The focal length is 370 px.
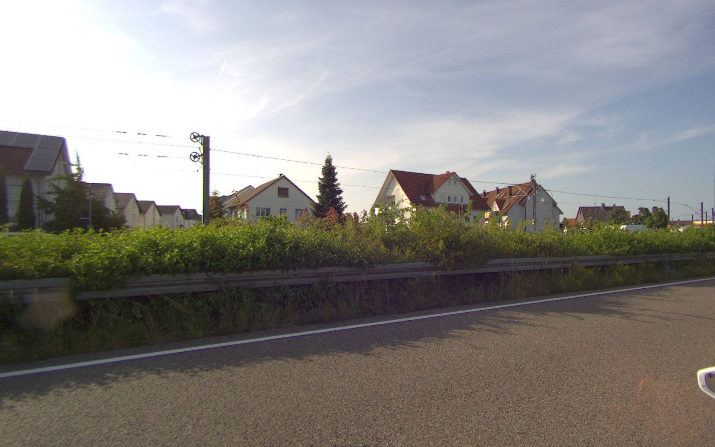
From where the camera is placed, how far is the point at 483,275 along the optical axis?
886cm

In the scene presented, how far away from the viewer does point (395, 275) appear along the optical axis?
24.5 ft

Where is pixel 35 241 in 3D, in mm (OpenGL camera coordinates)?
(-4746, -209, -5357)

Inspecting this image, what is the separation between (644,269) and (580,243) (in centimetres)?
224

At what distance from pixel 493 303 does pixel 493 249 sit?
7.39 feet

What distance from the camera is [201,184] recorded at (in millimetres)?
21246

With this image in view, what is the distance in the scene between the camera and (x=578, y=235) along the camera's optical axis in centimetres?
1253

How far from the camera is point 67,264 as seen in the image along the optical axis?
479 cm

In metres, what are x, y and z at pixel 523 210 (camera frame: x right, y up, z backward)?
(29.33, 2.69, -65.88)

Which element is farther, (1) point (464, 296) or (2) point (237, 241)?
(1) point (464, 296)

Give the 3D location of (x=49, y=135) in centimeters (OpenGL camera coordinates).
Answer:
(-2976, 834, -3512)

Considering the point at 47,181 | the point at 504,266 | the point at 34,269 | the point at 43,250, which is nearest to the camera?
the point at 34,269

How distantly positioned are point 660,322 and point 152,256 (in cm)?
793

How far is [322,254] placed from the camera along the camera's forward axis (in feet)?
21.5

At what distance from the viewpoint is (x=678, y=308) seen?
6.99 m

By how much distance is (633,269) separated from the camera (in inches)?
446

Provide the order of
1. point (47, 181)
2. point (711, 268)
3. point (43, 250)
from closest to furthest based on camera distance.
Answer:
point (43, 250), point (711, 268), point (47, 181)

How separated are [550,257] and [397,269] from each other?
519 centimetres

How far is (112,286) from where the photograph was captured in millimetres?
4902

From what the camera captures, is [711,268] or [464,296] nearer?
[464,296]

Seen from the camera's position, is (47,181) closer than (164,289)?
No

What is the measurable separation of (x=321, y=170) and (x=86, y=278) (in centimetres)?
3841

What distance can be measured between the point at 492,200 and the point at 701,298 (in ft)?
217
